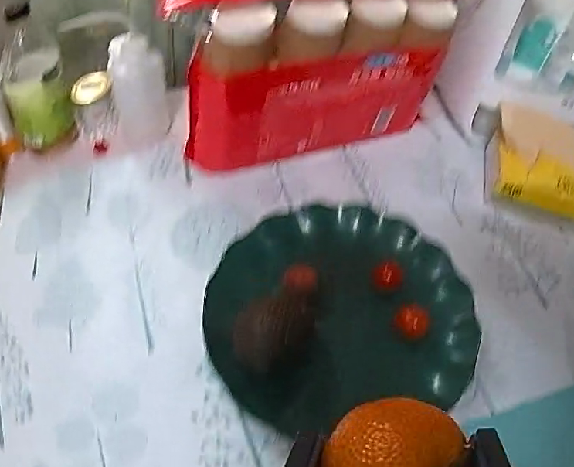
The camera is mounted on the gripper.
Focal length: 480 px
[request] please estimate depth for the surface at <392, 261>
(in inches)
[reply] ~16.8 inches.
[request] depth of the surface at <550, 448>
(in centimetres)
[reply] ~34.3 centimetres.
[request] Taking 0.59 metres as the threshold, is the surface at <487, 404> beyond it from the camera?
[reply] No.
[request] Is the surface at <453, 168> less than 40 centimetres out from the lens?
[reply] No.
